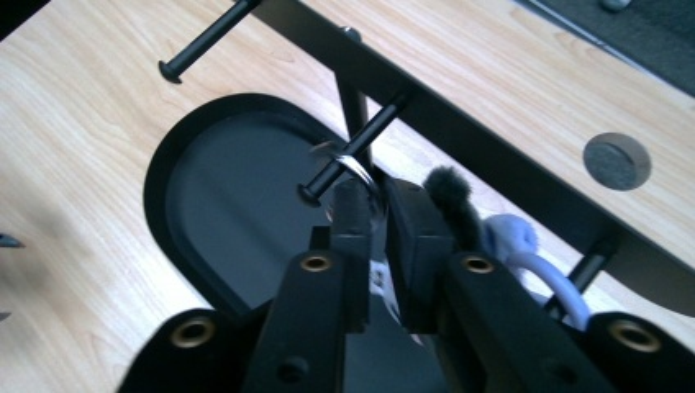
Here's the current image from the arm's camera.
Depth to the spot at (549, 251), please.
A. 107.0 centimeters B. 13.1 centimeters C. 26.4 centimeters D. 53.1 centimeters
C. 26.4 centimeters
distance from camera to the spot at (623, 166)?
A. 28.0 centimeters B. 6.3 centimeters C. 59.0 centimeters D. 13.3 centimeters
A. 28.0 centimeters
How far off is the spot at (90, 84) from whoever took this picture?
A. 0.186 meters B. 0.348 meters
B. 0.348 meters
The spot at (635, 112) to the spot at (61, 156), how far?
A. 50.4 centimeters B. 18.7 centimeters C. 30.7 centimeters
A. 50.4 centimeters
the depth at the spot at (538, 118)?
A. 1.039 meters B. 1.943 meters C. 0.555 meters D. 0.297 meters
D. 0.297 meters
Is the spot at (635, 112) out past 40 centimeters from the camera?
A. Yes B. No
B. No
